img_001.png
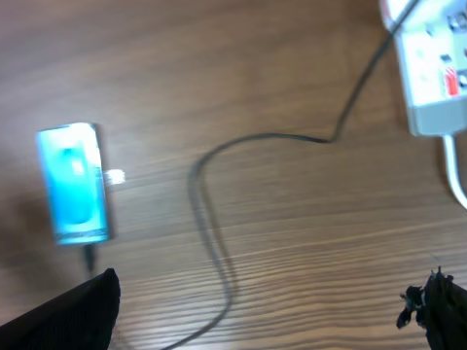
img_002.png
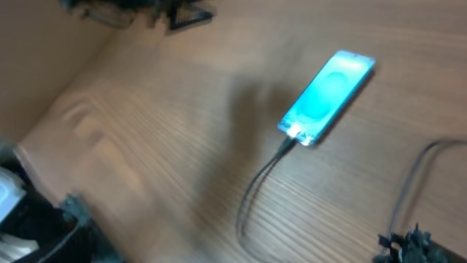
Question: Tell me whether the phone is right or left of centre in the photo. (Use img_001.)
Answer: Left

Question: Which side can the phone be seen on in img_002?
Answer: Right

